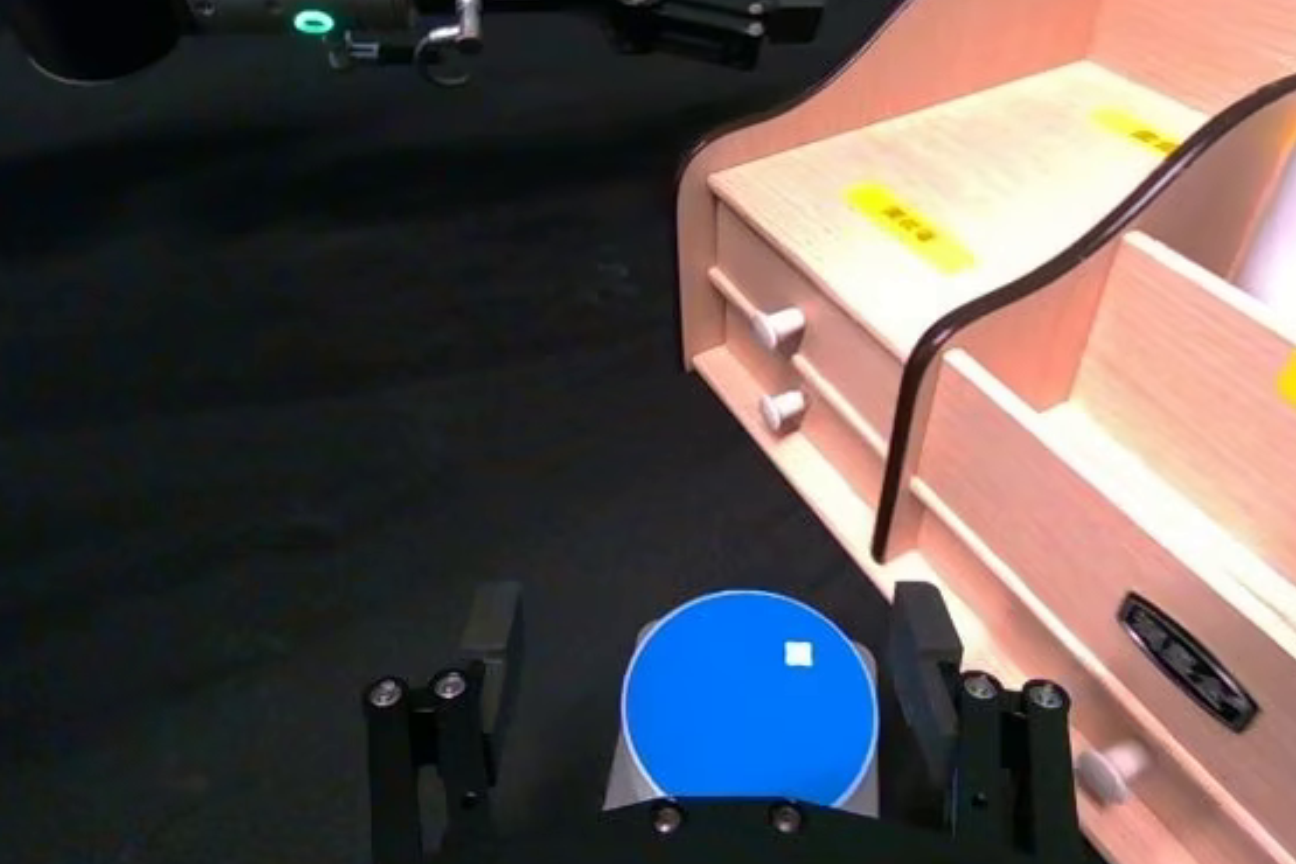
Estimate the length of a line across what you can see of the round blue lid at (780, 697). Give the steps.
Real size ≈ 5.2 cm
Edge pixels: (624, 689), (874, 702)
Apparent size = √((874 - 624)² + (702 - 689)²) = 250 px
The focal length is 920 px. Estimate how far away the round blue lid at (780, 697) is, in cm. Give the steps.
Depth = focal length × real size / apparent size = 920 × 5.2 / 250 = 19.1 cm
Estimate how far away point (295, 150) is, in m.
0.492
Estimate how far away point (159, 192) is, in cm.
46.2
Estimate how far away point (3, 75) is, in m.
0.565
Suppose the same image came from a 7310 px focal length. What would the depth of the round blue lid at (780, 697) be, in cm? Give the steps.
Depth = focal length × real size / apparent size = 7310 × 5.2 / 250 = 152.0 cm
